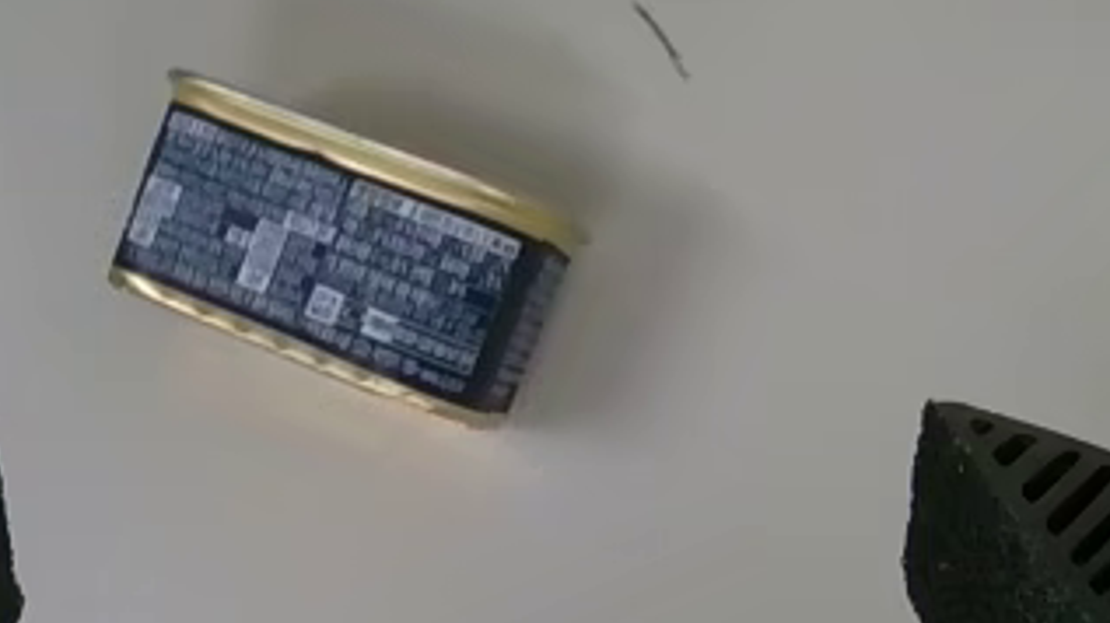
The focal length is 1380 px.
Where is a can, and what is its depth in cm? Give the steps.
Position in the image: (320, 243)
Endpoints: (145, 182), (539, 326)
Apparent span = sqrt((539 - 145)**2 + (326 - 182)**2) = 419 px
True span ~ 9.4 cm
Depth = focal length * true span / apparent span = 1380 * 9.4 / 419 = 31.0 cm
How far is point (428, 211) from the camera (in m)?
0.289
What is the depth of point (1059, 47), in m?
0.315
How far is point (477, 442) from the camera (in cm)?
33.9
